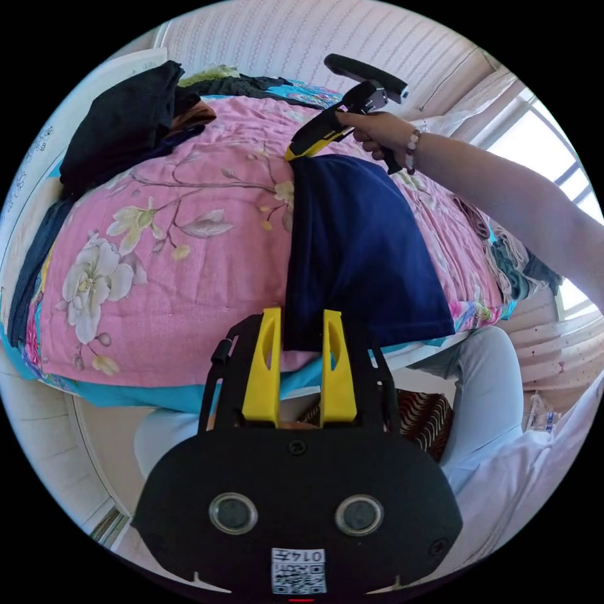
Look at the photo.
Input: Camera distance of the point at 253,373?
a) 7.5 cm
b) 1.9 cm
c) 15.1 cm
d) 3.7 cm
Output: a
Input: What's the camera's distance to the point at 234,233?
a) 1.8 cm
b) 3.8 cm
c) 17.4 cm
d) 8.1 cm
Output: c
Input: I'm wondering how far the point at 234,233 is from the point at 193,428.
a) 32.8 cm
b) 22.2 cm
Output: b
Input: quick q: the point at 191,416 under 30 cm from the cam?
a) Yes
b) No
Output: a
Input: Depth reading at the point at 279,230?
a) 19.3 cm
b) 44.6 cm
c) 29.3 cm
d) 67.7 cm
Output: a
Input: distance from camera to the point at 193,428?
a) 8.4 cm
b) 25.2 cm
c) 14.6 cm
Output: c
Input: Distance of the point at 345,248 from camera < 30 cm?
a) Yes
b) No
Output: a
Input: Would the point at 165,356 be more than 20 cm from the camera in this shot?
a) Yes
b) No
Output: b
